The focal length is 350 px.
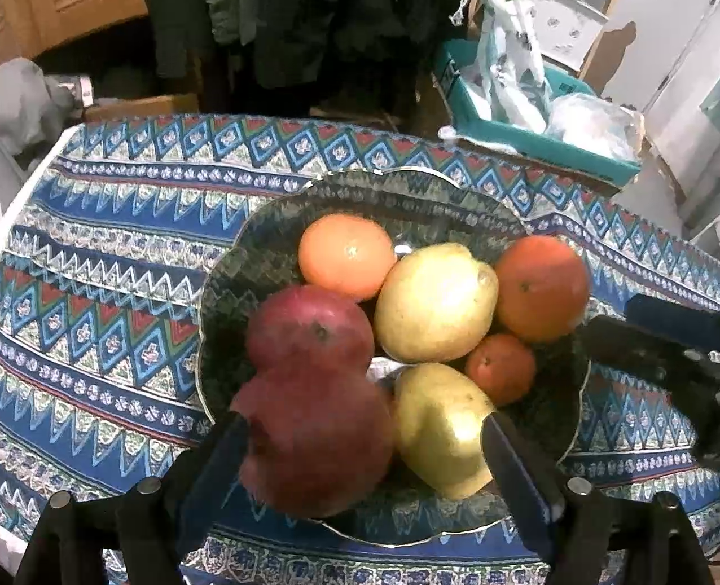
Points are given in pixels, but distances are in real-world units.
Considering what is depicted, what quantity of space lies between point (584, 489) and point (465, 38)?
2.249ft

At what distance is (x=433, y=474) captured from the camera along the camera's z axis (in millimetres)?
155

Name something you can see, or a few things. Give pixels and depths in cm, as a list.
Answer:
- dark patterned bowl (229, 300): 20.1 cm
- blue zigzag tablecloth (83, 300): 22.0 cm

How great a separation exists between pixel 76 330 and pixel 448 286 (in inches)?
10.96

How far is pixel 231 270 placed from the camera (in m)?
0.208

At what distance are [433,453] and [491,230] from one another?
16.9 centimetres

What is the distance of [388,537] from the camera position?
137 mm

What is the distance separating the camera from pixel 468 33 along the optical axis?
49.0 centimetres

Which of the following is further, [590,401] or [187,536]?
[590,401]

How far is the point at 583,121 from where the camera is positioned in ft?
1.427

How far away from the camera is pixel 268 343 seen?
0.170 metres

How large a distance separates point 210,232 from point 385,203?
0.472 ft

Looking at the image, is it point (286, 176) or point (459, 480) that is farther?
point (286, 176)

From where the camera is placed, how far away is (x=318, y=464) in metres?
0.113

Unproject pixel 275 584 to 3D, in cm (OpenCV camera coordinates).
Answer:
(-4.9, 16.4, 13.9)

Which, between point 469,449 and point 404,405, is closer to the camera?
point 469,449

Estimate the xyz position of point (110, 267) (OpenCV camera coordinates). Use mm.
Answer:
(-210, -26, 238)

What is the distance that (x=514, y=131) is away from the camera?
0.399 metres
